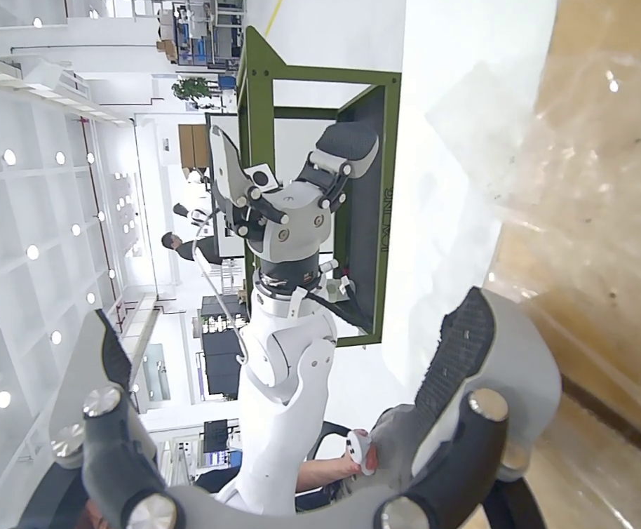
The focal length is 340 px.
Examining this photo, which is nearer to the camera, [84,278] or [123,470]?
[123,470]

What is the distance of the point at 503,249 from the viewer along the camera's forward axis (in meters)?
0.12

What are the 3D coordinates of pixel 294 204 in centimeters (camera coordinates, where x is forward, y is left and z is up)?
(26.6, 2.2, 4.8)

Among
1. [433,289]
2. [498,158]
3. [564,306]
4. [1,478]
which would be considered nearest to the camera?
[564,306]

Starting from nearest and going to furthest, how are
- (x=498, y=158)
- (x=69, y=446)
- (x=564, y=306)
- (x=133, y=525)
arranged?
(x=133, y=525) → (x=69, y=446) → (x=564, y=306) → (x=498, y=158)

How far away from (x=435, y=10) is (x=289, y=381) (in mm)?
433

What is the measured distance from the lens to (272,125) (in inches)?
27.81

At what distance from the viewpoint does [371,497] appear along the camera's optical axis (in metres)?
0.06

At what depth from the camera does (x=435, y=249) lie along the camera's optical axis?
0.41m

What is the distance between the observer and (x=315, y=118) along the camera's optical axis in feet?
3.31

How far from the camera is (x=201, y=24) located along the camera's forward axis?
455.0 centimetres

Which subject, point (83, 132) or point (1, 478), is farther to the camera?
point (83, 132)

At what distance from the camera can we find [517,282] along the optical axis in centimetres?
11.5

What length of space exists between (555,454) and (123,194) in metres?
7.14

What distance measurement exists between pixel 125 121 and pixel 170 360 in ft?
14.49

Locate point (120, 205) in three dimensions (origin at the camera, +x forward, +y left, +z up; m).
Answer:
(6.039, 3.781, 1.128)

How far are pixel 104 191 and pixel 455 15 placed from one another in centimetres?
712.5

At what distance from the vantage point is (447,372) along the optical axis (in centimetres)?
8.4

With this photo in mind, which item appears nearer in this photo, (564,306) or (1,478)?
(564,306)

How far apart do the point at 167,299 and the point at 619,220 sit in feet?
22.57

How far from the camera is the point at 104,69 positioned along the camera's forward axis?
467.6cm

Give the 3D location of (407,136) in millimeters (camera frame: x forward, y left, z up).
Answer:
(440, -109, 163)

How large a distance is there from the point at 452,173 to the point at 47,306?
21.385 feet
